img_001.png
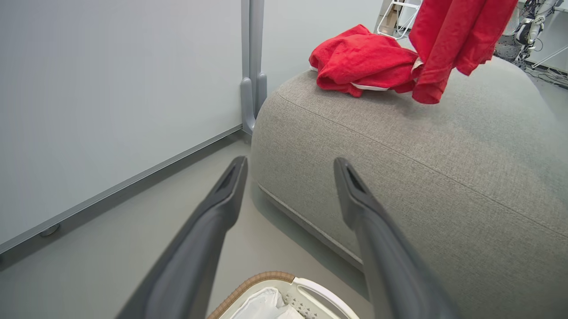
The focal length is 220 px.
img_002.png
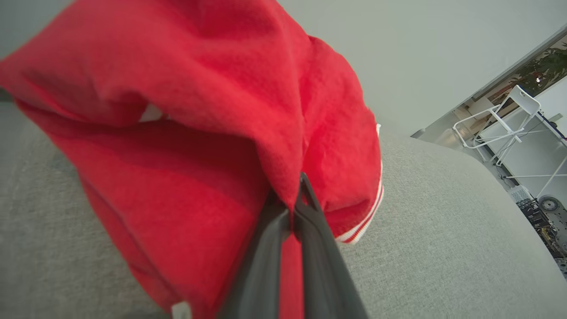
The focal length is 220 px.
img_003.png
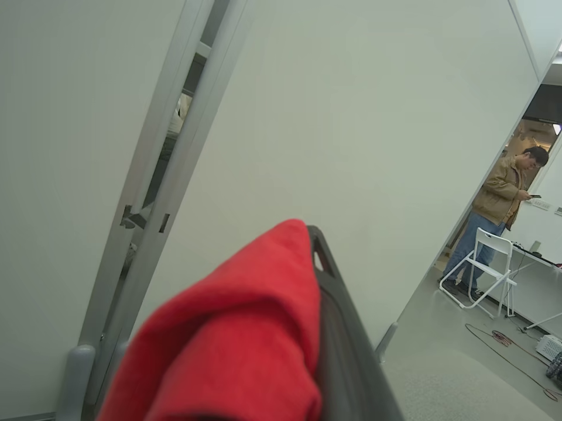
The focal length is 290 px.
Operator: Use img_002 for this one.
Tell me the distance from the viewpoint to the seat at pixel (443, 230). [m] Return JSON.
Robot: {"answer_m": 0.263}
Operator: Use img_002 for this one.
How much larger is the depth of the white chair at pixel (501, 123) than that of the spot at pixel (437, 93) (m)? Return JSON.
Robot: {"answer_m": 1.439}
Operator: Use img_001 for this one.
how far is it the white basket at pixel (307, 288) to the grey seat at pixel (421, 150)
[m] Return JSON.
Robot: {"answer_m": 0.247}
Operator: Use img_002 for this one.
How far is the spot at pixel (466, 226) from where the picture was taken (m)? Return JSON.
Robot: {"answer_m": 0.303}
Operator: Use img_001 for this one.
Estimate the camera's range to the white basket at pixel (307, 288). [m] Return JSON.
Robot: {"answer_m": 0.300}
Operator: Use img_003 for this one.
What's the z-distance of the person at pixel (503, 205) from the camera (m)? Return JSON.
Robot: {"answer_m": 2.511}
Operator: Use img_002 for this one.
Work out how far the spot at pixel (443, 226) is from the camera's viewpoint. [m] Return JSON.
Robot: {"answer_m": 0.271}
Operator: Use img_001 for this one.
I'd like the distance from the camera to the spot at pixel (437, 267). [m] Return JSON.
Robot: {"answer_m": 0.284}
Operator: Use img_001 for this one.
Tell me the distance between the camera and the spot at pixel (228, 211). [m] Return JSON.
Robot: {"answer_m": 0.077}
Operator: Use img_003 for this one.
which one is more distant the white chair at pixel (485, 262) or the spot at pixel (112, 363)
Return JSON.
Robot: {"answer": "white chair at pixel (485, 262)"}
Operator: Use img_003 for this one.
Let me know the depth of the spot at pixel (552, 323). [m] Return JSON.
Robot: {"answer_m": 2.552}
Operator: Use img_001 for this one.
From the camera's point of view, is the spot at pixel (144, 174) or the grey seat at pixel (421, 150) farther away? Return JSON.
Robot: {"answer": "spot at pixel (144, 174)"}
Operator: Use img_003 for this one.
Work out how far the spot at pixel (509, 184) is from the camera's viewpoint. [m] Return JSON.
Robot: {"answer_m": 2.482}
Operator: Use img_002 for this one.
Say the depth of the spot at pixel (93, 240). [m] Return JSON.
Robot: {"answer_m": 0.111}
